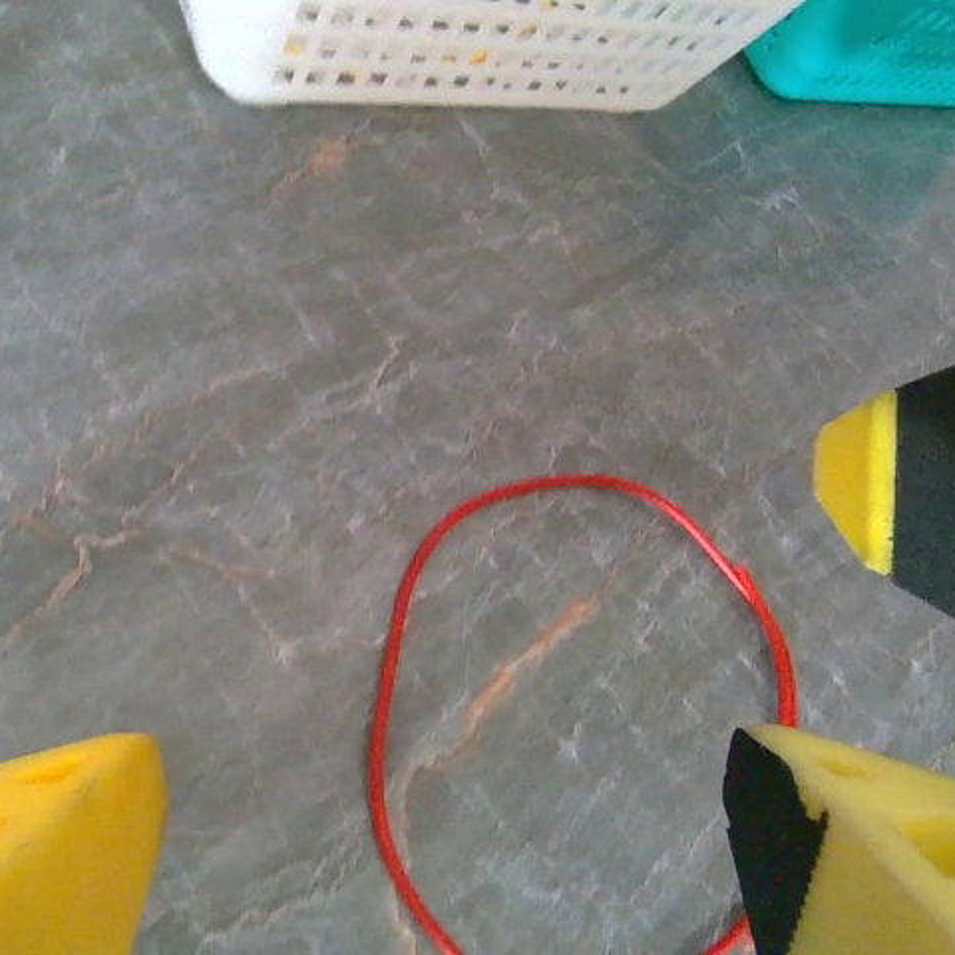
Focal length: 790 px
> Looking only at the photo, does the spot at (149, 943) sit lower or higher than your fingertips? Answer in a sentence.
The spot at (149, 943) is lower in the photo.
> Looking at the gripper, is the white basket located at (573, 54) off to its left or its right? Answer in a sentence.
To line up with the white basket located at (573, 54), the gripper must shift right.
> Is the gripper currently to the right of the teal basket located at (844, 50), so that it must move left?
no
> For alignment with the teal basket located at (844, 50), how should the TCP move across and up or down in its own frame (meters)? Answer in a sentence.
In gripper coordinates, pointing the fingers straight at the teal basket located at (844, 50) calls for a shift of 0.175 m right and 0.093 m up.
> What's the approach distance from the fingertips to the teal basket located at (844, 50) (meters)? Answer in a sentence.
The gripper's remaining advance to be level with the teal basket located at (844, 50) is 0.319 m.
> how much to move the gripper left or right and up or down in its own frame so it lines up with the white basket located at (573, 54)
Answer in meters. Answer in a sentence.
The in-plane displacement from the gripper axis to the white basket located at (573, 54) amounts to 0.044 m right and 0.087 m up.
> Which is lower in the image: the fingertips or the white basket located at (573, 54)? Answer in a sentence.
In the image, the fingertips appear lower than the white basket located at (573, 54).
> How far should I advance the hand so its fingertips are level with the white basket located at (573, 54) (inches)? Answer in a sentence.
Only counting the approach direction, the white basket located at (573, 54) is forward of the fingertip plane by 9.2 in.
